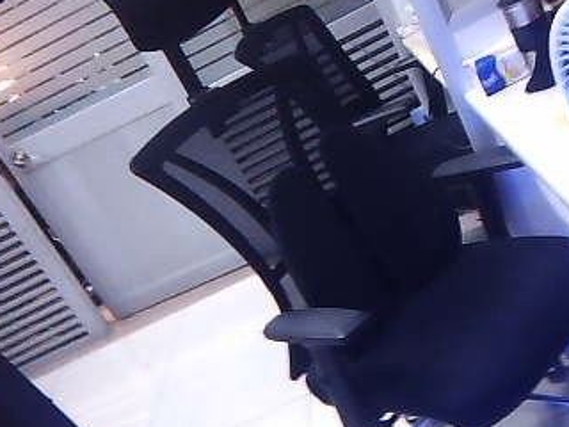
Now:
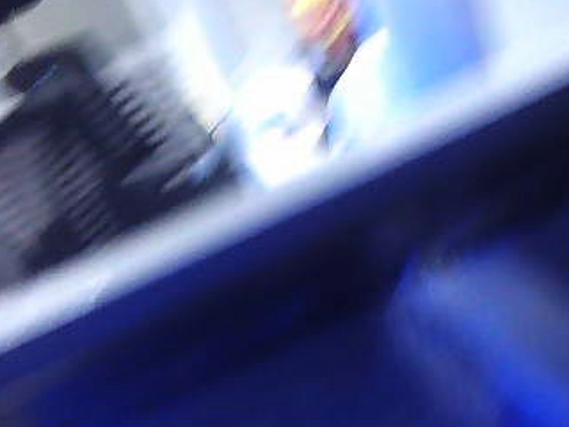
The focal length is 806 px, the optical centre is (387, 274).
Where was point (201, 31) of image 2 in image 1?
out of view
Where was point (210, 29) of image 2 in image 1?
out of view
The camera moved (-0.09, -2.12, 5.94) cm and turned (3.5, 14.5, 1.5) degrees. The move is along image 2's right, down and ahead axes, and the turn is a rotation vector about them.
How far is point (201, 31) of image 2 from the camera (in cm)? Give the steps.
Match in image 1: out of view, so can't triangulate
Depth ≈ 127.9 cm
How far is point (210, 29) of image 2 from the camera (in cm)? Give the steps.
Match in image 1: out of view, so can't triangulate
Depth ≈ 128.3 cm
